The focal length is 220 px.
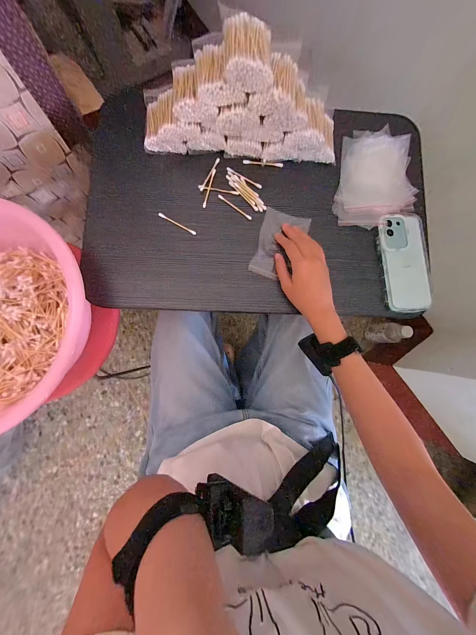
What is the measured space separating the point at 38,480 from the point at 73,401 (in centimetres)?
27.2

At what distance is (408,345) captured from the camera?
0.692 meters

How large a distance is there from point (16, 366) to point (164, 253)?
291mm

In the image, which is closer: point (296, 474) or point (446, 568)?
point (446, 568)

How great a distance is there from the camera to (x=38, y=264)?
1.305 ft

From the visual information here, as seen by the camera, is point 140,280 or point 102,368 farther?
point 102,368

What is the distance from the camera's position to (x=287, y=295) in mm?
354

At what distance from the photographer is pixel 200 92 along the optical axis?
0.992 feet

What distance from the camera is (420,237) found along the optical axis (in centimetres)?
36.5

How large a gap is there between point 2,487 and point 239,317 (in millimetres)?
980

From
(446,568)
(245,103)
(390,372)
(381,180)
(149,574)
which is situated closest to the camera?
(149,574)

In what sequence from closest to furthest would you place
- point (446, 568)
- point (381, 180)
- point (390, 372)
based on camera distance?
1. point (446, 568)
2. point (381, 180)
3. point (390, 372)

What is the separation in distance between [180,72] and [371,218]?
0.366 meters

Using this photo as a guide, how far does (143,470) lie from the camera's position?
437 mm

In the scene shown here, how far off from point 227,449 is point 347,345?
0.248 m

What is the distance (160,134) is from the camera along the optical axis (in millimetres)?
346

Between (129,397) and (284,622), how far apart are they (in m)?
0.759

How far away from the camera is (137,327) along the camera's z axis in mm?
826

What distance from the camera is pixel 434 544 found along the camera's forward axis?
21.2 cm

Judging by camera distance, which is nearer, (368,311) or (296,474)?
(296,474)

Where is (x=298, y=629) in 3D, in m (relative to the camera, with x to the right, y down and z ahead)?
(0.045, 0.231, 0.163)

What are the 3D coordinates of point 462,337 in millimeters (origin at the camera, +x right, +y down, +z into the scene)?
(517, 46, 507)

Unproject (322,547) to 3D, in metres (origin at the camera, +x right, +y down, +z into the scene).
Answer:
(0.097, 0.264, 0.252)
